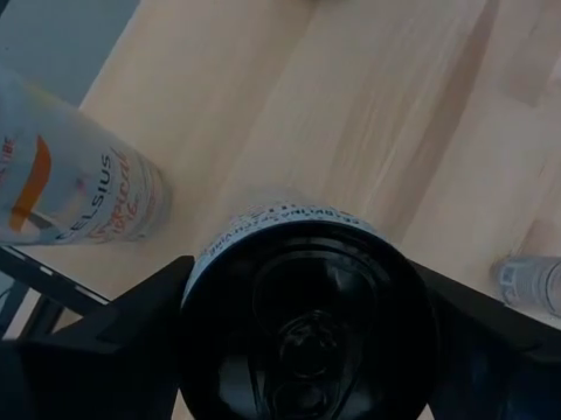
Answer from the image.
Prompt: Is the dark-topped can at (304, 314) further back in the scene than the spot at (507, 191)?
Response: no

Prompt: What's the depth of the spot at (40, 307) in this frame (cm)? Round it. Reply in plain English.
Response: From where the picture was taken, the spot at (40, 307) is about 35 centimeters away.

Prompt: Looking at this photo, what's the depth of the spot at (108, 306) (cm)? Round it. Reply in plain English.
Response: Seen from the camera, the spot at (108, 306) lies at a depth of 7 centimeters.

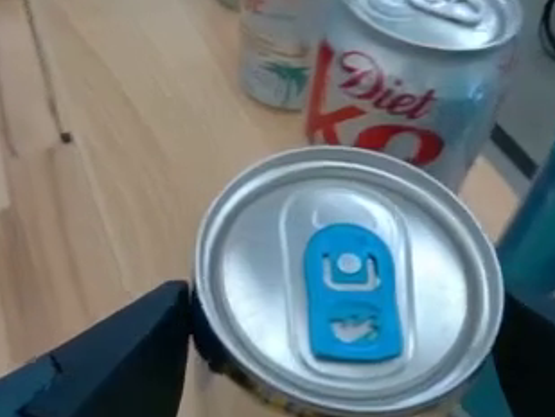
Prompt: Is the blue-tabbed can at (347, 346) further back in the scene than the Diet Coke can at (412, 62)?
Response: no

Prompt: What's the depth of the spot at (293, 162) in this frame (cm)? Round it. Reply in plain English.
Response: From where the picture was taken, the spot at (293, 162) is about 11 centimeters away.

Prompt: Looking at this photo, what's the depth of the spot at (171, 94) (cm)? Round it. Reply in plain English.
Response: Seen from the camera, the spot at (171, 94) lies at a depth of 32 centimeters.

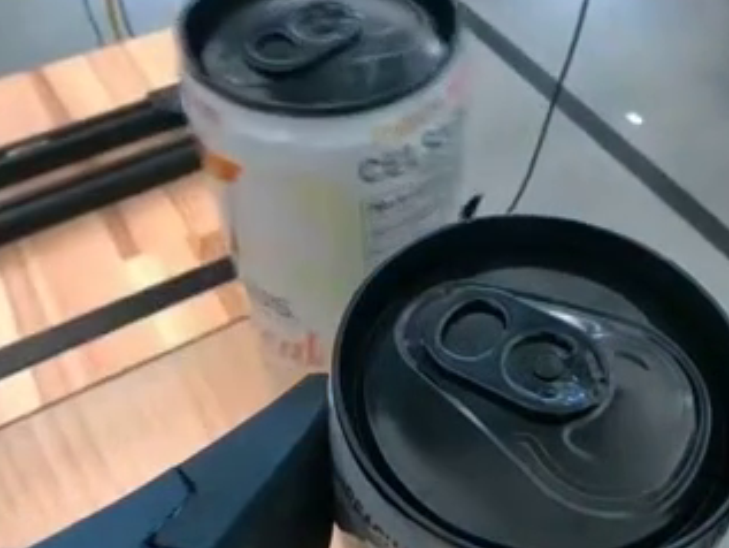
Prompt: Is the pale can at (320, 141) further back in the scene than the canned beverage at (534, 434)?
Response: yes

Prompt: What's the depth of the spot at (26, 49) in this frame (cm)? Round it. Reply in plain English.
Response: From where the picture was taken, the spot at (26, 49) is about 220 centimeters away.

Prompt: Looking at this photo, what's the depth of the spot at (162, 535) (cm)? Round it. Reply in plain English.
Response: Seen from the camera, the spot at (162, 535) lies at a depth of 6 centimeters.

